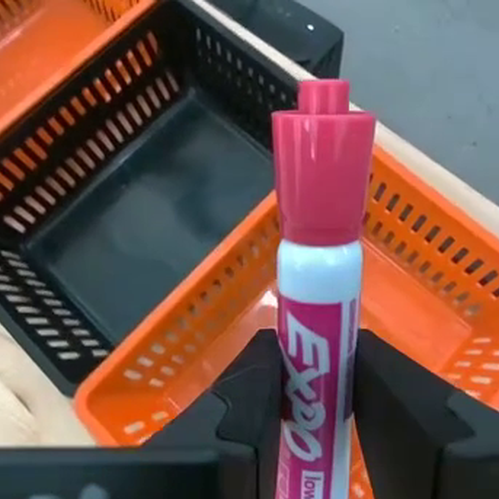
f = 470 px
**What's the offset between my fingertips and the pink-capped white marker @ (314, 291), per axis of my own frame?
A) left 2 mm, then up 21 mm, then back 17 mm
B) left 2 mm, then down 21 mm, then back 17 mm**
A)

